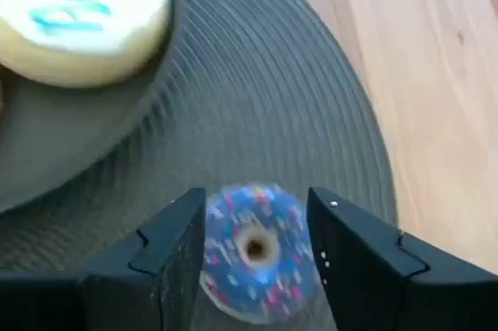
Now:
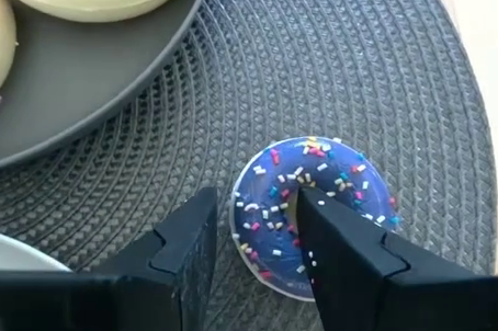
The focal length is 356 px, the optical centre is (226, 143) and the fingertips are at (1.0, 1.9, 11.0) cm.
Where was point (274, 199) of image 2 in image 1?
[230, 238]
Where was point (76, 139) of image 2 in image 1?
[55, 190]
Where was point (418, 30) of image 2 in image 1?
[339, 94]
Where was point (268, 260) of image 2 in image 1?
[225, 289]
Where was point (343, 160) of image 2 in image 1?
[284, 206]
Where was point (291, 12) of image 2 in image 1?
[239, 80]
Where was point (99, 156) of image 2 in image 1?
[74, 203]
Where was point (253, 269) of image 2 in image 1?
[212, 296]
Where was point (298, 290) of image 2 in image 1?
[253, 314]
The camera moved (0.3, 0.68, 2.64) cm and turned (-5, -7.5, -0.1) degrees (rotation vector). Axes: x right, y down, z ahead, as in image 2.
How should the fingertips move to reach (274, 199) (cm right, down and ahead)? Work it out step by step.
In image 1: (230, 238)
Lens distortion: small
Corrected for the turn = (230, 238) rotated by (5, 7.5, 0.1) degrees = (276, 206)
Shift in y = 206 - 199 = 7 px, too small to triangulate
Estimated depth ≈ 10.6 cm
Right of the camera = (x - centre x) · depth / focal length = (274 - 226) · 10.6 / 356 = 1.4 cm
Down from the camera = (y - centre y) · depth / focal length = (199 - 143) · 10.6 / 356 = 1.7 cm
From the fingertips = (right, down, depth) - fingertips = (1.4, 1.7, 10.6) - (1.0, 1.9, 11.0) = (0.4, -0.2, -0.4) cm
Between the fingers? yes
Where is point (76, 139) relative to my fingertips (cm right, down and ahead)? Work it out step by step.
In image 1: (55, 190)
Lens distortion: small
Corrected for the turn = (55, 190) rotated by (5, 7.5, 0.1) degrees = (110, 157)
Shift in x = 110 - 76 = 34 px
Pixels from centre = 110 - 226 = -116 px
Depth = (focal length · move right - pixels from centre · move ahead) / shift = (356 · 0.3 - (-116) · 2.64) / 34 = (106.8 - (-306.24)) / 34 = 413.04 / 34 = 12.1 cm
Right of the camera = (x - centre x) · depth / focal length = (76 - 226) · 12.1 / 356 = -5.1 cm
Down from the camera = (y - centre y) · depth / focal length = (139 - 143) · 12.1 / 356 = -0.1 cm
From the fingertips = (right, down, depth) - fingertips = (-5.1, -0.1, 12.1) - (1.0, 1.9, 11.0) = (-6.1, -2.0, 1.1) cm
Between the fingers? no
